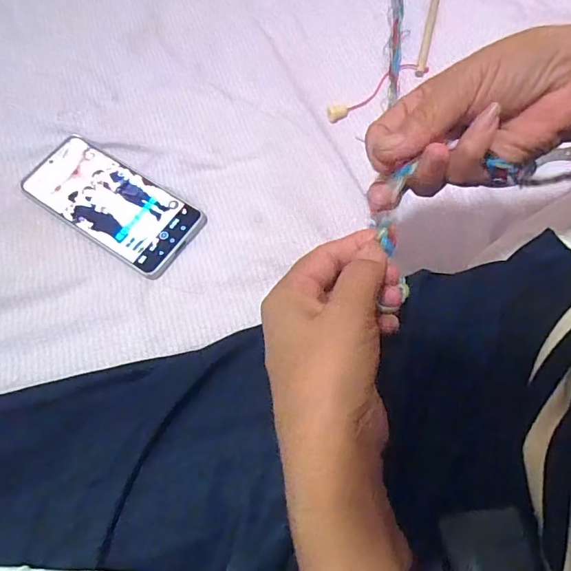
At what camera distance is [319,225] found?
1.364 feet

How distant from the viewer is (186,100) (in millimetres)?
471

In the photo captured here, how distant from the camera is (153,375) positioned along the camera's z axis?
32.9 centimetres

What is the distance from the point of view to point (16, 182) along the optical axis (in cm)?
43.1

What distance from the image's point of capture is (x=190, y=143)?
447 millimetres

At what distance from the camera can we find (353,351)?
7.75 inches

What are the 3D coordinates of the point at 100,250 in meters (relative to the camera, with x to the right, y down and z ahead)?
(-0.160, -0.031, 0.405)

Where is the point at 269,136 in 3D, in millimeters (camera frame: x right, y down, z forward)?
(-16, -145, 454)

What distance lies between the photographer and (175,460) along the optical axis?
26.6 cm

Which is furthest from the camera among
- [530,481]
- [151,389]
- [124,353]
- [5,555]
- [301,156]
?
[301,156]

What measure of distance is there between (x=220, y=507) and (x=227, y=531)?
12 millimetres

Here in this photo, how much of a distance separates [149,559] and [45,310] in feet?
0.73

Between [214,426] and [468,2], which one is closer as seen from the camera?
[214,426]

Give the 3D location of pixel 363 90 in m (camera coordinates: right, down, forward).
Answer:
(0.080, -0.199, 0.477)

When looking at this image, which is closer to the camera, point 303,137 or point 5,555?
point 5,555

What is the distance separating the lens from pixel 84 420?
302mm

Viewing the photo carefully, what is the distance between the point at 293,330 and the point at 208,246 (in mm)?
220

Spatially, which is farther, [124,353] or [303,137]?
[303,137]

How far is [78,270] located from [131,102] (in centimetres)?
19.1

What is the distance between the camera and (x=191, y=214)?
416mm

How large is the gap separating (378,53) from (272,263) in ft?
0.89

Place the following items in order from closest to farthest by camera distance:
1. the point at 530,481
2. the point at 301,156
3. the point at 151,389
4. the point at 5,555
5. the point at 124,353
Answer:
the point at 530,481 → the point at 5,555 → the point at 151,389 → the point at 124,353 → the point at 301,156

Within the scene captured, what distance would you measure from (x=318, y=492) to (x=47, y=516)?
0.17 meters
